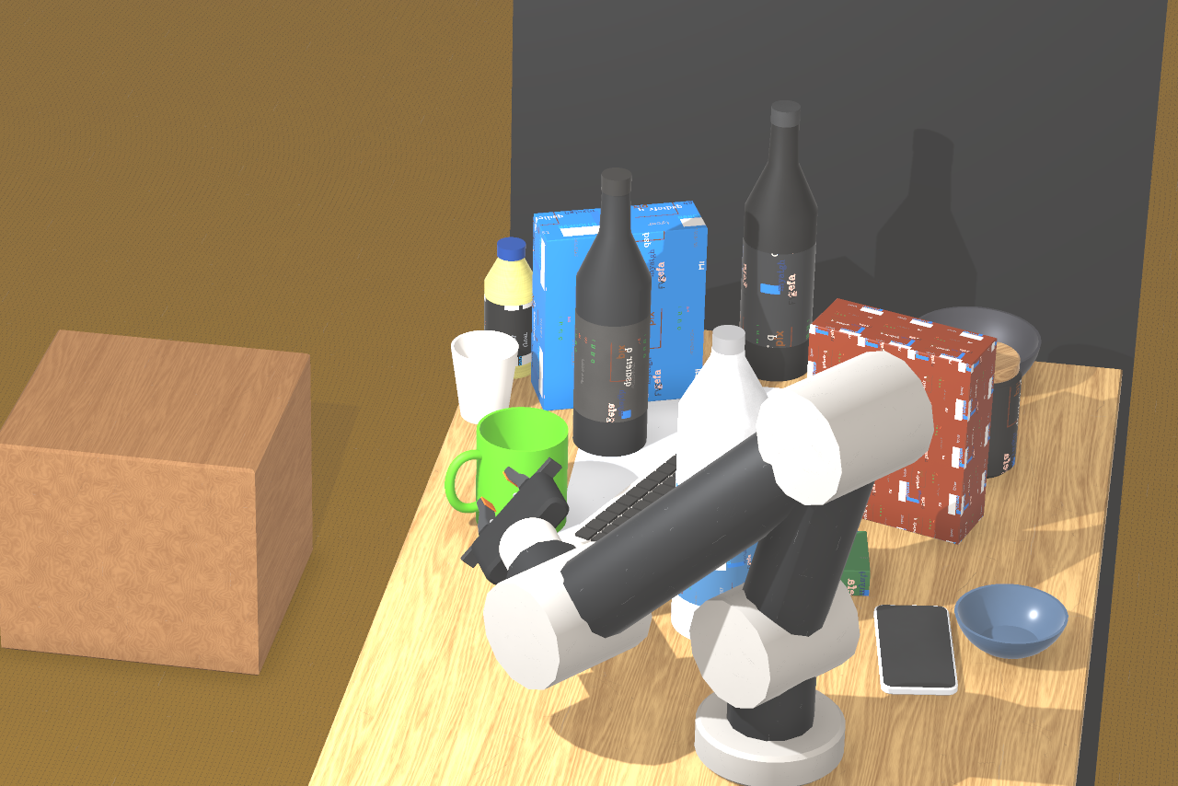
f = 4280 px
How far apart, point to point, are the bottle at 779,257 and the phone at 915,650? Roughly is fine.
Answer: 2 ft
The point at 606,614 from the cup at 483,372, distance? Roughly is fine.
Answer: 2 ft
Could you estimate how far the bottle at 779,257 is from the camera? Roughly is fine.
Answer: 15 ft
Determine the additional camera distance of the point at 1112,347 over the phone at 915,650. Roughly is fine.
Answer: 2 ft
